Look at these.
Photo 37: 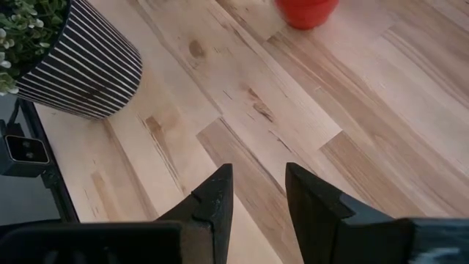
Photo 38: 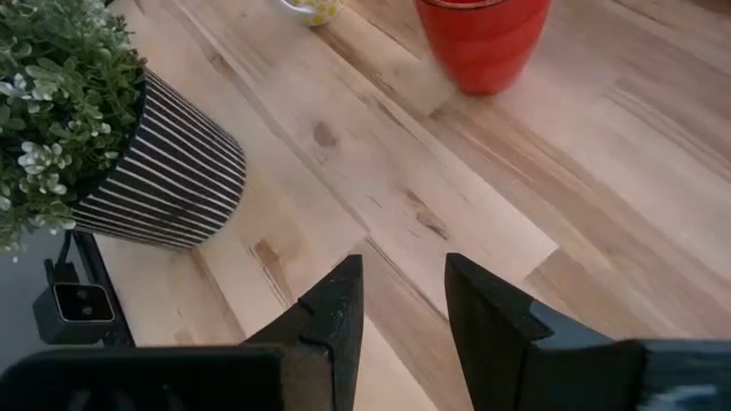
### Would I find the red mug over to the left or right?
right

